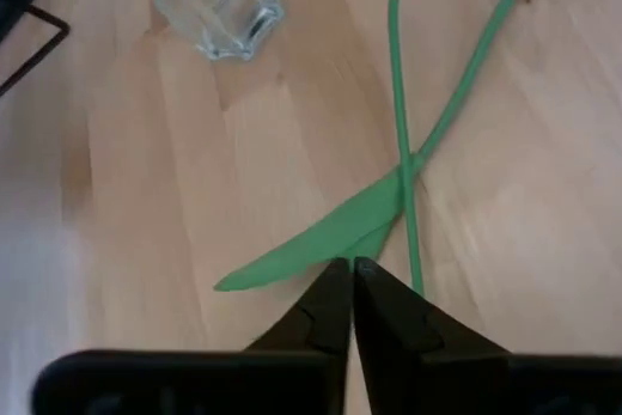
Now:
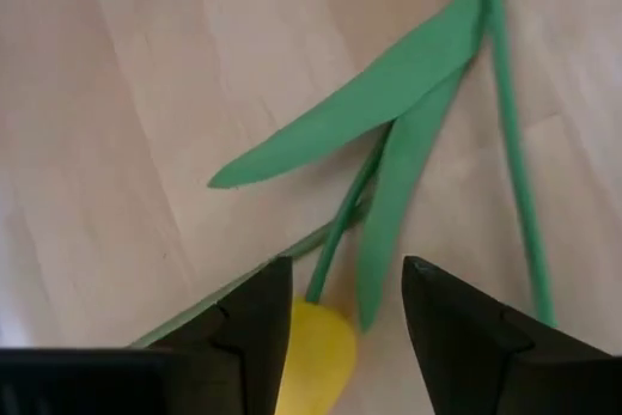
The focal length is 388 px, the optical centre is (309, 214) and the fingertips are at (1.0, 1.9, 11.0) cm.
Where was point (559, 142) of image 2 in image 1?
[454, 280]
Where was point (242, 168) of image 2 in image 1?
[239, 277]
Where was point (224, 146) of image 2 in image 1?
[233, 259]
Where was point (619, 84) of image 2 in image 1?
[493, 242]
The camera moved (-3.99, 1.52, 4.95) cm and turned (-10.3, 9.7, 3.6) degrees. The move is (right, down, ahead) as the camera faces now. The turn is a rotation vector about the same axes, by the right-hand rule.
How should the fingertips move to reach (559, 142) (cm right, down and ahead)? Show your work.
Match in image 1: (454, 280)
Lens distortion: small
Corrected for the turn = (454, 280) rotated by (10.3, -9.7, -3.6) degrees = (383, 201)
Shift in x = 383 - 559 = -176 px
Pixels from centre = 383 - 309 = 74 px
Depth = (focal length * move right - pixels from centre * move ahead) / shift = (388 * (-3.99) - 74 * 4.95) / (-176) = (-1548.12 - 366.3) / (-176) = -1914.42 / (-176) = 10.9 cm
Right of the camera = (x - centre x) * depth / focal length = (559 - 309) * 10.9 / 388 = 7.0 cm
Down from the camera = (y - centre y) * depth / focal length = (142 - 214) * 10.9 / 388 = -2.0 cm
Offset = (right, down, depth) - fingertips = (7.0, -2.0, 10.9) - (1.0, 1.9, 11.0) = (6.0, -3.9, -0.1) cm
Between the fingers? no
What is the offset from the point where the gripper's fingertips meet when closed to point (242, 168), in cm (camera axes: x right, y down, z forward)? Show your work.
Match in image 1: (239, 277)
Lens distortion: small
Corrected for the turn = (239, 277) rotated by (10.3, -9.7, -3.6) degrees = (172, 214)
Shift in x = 172 - 242 = -70 px
Pixels from centre = 172 - 309 = -137 px
Depth = (focal length * move right - pixels from centre * move ahead) / shift = (388 * (-3.99) - (-137) * 4.95) / (-70) = (-1548.12 - (-678.15)) / (-70) = -869.97 / (-70) = 12.4 cm
Right of the camera = (x - centre x) * depth / focal length = (242 - 309) * 12.4 / 388 = -2.1 cm
Down from the camera = (y - centre y) * depth / focal length = (168 - 214) * 12.4 / 388 = -1.5 cm
Offset = (right, down, depth) - fingertips = (-2.1, -1.5, 12.4) - (1.0, 1.9, 11.0) = (-3.1, -3.4, 1.4) cm
Between the fingers? no
